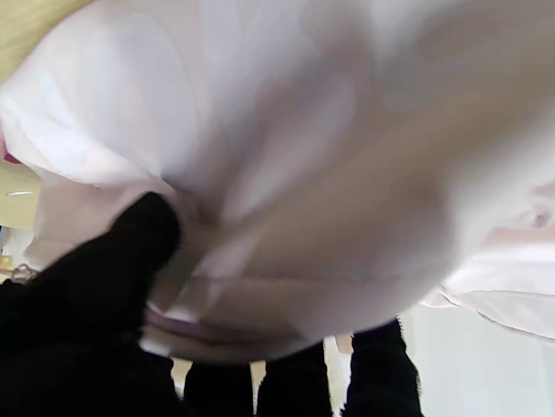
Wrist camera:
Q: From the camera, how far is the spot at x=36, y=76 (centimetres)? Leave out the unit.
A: 11.7
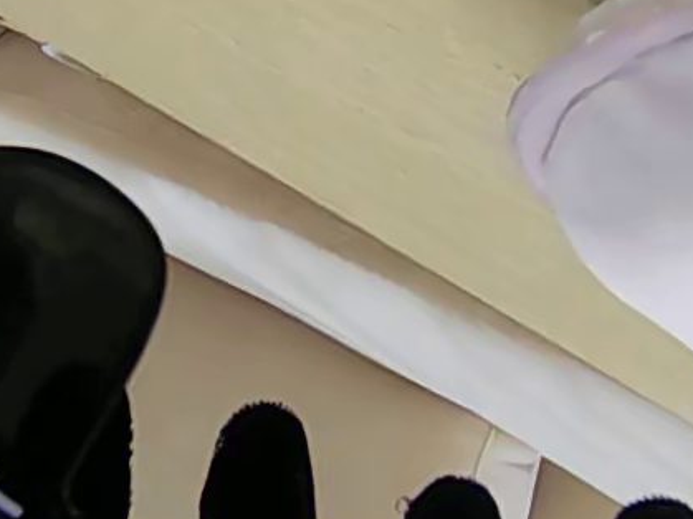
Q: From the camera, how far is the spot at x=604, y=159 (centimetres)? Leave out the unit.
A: 18.7
